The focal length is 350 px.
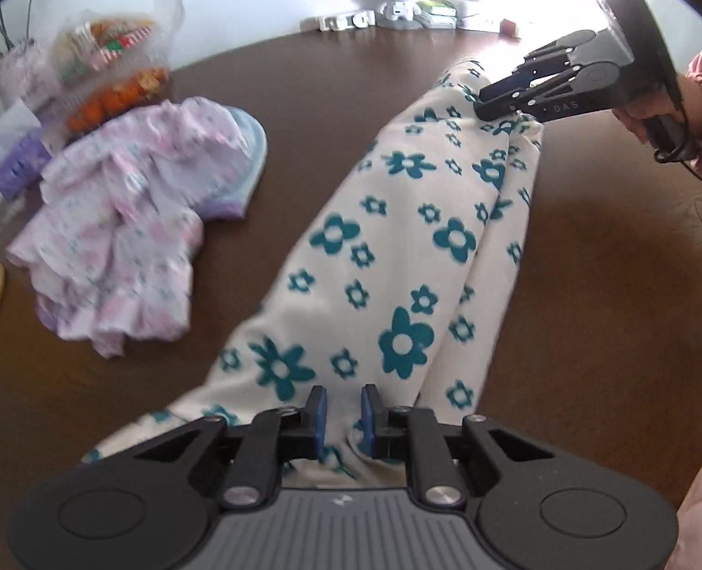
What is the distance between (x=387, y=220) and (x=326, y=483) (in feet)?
0.456

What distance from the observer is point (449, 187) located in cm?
20.1

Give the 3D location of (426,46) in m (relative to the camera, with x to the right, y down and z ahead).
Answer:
(0.116, -0.368, 0.424)

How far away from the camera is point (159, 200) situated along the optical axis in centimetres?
22.4

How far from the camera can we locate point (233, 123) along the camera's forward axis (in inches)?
10.07

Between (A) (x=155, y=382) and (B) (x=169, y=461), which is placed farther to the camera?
(A) (x=155, y=382)

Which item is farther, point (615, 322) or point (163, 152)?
point (163, 152)

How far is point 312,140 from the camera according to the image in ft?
0.958

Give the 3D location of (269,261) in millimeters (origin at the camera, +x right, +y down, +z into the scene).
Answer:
(-54, -16, 222)

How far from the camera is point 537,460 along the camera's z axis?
6.1 centimetres

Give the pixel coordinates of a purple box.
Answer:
[18,165]

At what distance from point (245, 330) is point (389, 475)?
0.099 m

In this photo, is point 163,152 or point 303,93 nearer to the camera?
point 163,152

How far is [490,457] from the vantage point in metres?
0.067

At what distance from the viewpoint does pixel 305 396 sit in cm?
15.0

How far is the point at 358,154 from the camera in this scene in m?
0.275

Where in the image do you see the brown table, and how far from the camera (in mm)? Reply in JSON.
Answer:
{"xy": [597, 280], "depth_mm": 198}

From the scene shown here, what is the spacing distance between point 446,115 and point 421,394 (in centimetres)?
22.2

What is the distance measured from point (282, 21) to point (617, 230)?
2.029ft
